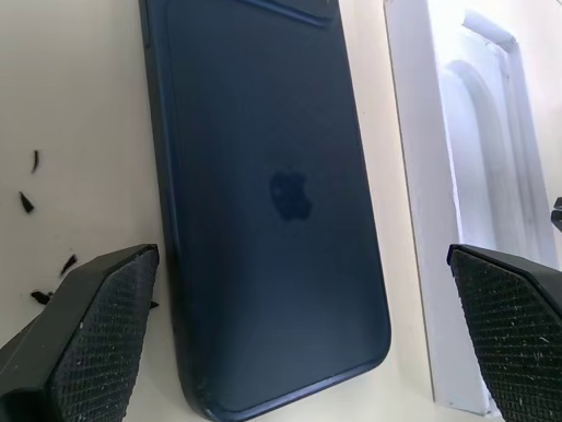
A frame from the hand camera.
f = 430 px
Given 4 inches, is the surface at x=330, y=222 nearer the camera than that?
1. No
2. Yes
1
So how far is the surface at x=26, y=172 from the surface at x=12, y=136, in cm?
0.8 centimetres
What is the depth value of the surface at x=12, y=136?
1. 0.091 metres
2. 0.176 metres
1
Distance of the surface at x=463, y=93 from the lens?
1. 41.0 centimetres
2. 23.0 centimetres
2
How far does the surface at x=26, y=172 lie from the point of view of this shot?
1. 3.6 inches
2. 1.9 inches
1
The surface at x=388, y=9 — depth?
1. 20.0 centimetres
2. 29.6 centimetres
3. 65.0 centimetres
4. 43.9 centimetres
1
